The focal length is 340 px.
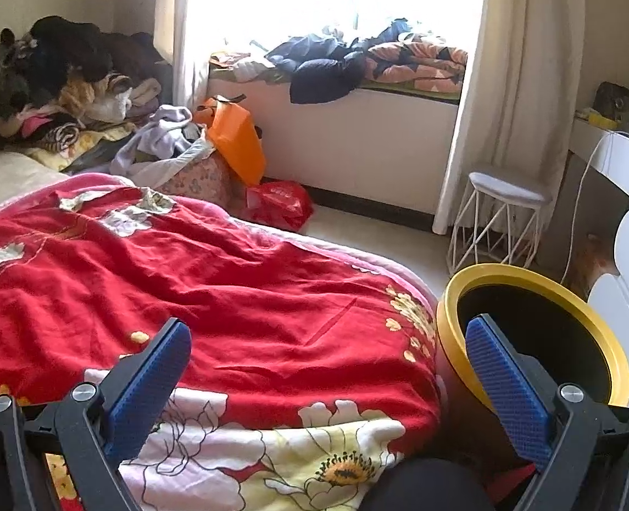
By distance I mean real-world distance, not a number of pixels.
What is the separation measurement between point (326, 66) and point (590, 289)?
145.0cm

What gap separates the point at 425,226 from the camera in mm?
1645

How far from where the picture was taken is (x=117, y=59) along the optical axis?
4.505ft

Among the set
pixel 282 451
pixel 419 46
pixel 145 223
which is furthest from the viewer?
pixel 419 46

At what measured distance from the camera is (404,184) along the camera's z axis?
5.222ft

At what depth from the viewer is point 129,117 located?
152.4 centimetres

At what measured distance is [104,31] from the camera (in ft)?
5.717

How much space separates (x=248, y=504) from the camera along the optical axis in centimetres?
18.8

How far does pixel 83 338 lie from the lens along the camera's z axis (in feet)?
0.915

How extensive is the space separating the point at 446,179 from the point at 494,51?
0.571 m

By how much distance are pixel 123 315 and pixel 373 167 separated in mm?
1478

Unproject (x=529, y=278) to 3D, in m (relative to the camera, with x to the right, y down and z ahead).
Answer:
(0.304, 0.037, 0.409)

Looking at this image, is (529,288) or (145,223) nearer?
(529,288)

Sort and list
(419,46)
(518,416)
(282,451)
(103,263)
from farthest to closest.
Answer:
(419,46) → (103,263) → (282,451) → (518,416)

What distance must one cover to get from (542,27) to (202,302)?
150.9 centimetres

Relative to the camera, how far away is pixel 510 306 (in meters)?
0.418

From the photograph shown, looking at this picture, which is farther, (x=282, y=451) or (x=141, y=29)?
(x=141, y=29)

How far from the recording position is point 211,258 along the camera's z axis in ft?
1.404

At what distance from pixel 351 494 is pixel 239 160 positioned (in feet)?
5.110

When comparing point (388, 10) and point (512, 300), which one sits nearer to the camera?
point (512, 300)

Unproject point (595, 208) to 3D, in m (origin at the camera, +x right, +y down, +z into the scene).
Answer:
(1.273, -0.184, 1.127)

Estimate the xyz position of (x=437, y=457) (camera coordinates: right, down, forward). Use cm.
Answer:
(11.1, 19.0, 25.8)

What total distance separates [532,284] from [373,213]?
4.462 ft
